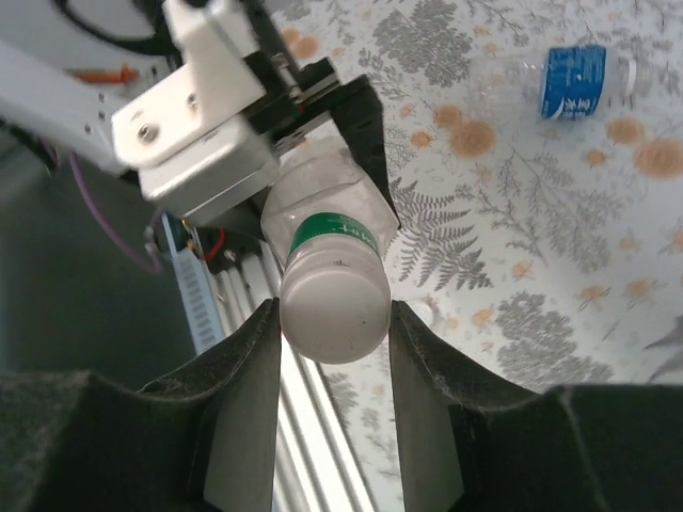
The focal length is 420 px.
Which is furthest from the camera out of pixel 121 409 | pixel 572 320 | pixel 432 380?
pixel 572 320

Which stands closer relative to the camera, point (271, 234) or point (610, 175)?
point (271, 234)

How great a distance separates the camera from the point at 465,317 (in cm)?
40.0

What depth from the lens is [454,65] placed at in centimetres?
49.2

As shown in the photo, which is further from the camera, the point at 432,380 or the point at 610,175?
the point at 610,175

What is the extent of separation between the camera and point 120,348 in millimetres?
530

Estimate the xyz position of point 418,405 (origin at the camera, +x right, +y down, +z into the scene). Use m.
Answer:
(0.015, 0.030, 0.084)

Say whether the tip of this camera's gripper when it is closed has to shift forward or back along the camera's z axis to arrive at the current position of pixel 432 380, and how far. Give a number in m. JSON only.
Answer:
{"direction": "back", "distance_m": 0.071}

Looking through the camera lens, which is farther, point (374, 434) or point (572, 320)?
point (374, 434)

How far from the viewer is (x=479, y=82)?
47.3 cm

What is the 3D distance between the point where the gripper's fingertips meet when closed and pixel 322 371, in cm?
30.0

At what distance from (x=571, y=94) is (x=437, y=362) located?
15.17 inches

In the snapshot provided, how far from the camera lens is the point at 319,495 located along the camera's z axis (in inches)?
15.52

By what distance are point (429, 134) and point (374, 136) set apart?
0.29 metres

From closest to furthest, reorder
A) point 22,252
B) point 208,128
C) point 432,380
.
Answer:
point 432,380, point 208,128, point 22,252

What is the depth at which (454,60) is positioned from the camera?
49.4 centimetres

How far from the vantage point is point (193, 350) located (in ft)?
1.62

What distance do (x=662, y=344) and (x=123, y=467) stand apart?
0.41 m

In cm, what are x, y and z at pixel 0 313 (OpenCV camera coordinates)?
(-51.7, 8.9, 62.6)

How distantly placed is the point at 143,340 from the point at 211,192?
0.45 meters

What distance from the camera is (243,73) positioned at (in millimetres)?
120

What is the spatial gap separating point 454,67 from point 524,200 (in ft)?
0.62

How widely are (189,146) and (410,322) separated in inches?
3.46

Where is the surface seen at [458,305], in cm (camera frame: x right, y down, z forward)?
(11.1, 5.0, 40.5)

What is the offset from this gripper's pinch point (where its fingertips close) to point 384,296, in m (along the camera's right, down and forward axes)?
(0.016, -0.005, -0.007)

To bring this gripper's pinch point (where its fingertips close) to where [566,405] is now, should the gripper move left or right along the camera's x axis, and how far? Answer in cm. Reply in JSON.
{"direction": "right", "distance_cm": 2.1}

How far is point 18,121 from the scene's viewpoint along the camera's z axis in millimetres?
348
